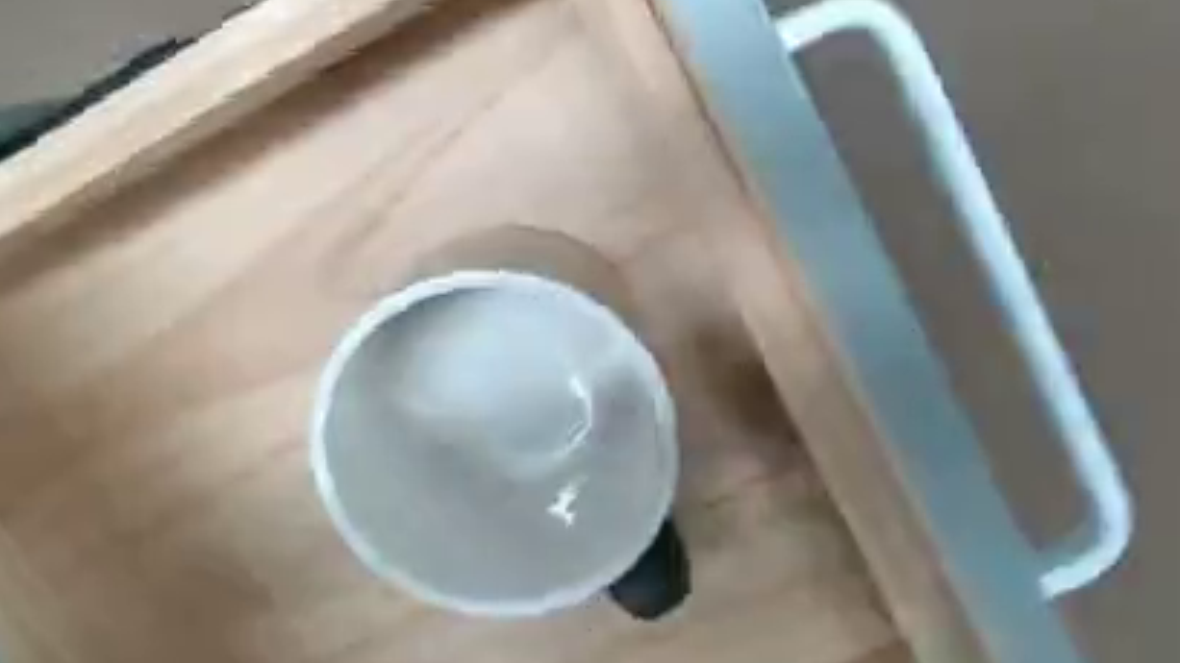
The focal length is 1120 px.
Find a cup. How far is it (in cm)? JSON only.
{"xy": [491, 439], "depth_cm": 36.9}
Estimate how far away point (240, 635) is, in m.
0.41
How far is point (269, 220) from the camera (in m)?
0.36
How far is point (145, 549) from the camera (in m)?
0.40
